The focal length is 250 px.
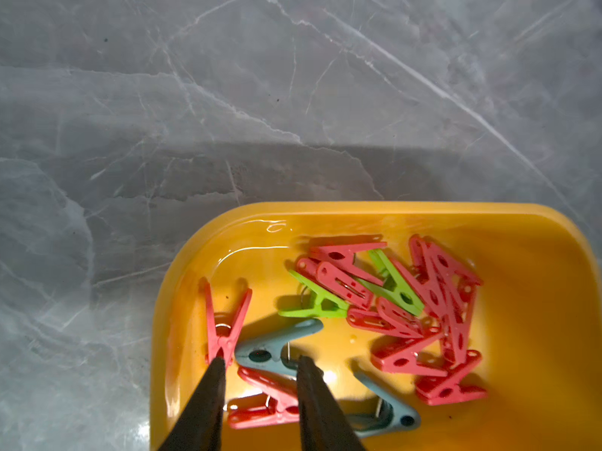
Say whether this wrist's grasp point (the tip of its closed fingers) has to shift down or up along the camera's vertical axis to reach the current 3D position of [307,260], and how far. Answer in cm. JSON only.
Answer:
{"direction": "up", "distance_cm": 2.9}

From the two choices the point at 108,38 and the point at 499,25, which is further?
the point at 499,25

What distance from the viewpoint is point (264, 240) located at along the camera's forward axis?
0.554 feet

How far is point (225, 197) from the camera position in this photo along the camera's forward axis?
6.70 inches

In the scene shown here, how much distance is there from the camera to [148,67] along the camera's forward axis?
16.0 cm

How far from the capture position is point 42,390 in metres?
0.13

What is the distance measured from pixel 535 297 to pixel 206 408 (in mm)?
206

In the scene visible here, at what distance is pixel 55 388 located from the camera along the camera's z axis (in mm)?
128

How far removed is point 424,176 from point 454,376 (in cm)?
14.3

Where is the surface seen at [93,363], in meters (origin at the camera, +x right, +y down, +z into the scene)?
(-0.125, 0.079, 0.136)

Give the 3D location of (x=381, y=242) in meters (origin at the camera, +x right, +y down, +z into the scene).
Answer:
(0.057, 0.012, 0.194)

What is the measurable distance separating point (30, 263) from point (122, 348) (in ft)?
0.24

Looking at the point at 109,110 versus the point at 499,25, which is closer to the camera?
the point at 109,110

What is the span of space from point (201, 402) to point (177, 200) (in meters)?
0.12

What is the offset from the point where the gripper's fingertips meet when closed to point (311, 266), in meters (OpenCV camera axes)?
(0.019, -0.025, 0.079)

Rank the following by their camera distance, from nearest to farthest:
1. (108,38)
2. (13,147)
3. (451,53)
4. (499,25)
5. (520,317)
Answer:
(13,147) < (108,38) < (520,317) < (451,53) < (499,25)

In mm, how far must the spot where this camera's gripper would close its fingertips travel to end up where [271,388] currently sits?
77

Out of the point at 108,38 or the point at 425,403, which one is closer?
the point at 108,38

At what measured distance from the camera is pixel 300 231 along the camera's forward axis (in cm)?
16.8

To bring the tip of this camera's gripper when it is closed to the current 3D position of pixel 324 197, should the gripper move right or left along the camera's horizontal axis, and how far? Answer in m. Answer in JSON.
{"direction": "right", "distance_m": 0.030}

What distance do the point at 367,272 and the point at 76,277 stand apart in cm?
18.8

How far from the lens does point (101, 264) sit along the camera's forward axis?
14.1 centimetres

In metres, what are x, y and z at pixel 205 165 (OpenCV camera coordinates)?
(-0.066, -0.039, 0.167)

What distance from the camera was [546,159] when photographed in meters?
0.27

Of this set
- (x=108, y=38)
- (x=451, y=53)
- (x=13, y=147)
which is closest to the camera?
(x=13, y=147)

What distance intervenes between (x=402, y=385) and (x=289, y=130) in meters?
0.19

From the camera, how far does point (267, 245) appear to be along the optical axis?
0.17 meters
